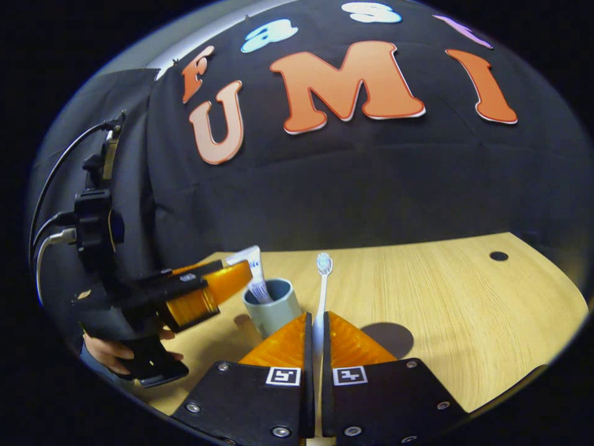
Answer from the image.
<question>Between pixel [200, 202] and pixel [195, 360], which is further from where the shot was taken?</question>
<answer>pixel [200, 202]</answer>
<question>How far back from the lens is pixel [426, 164]? Measure in millimetres. Leave out the unit.</question>
<answer>377</answer>
<question>Relative to the camera, is pixel [292, 81] nearer than pixel [190, 220]?</question>
<answer>yes</answer>
<question>What's the z-distance of pixel [476, 206] from the camera? Measure in millimetres. Leave out the unit.</question>
<answer>347</answer>
<question>From where this photo was taken, how far away is pixel [201, 199]? Measure in millimetres. Leave out the unit.</question>
<answer>749</answer>
